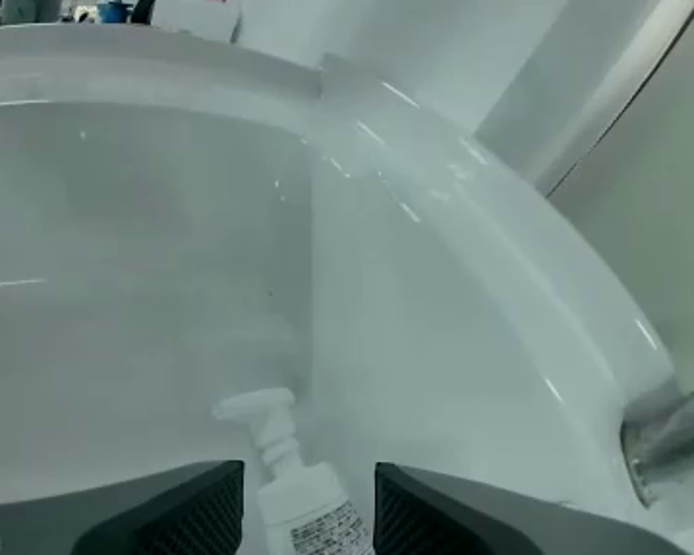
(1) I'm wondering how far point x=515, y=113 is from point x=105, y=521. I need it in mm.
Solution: roughly 320 millimeters
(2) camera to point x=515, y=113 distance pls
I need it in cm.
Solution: roughly 21.8 centimeters
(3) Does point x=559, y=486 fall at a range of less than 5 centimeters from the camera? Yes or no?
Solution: no
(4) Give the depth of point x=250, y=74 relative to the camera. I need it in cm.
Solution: roughly 25.7 centimeters
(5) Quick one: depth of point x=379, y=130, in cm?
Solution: roughly 26.3 centimeters
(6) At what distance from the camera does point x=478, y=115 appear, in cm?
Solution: roughly 22.3 centimeters
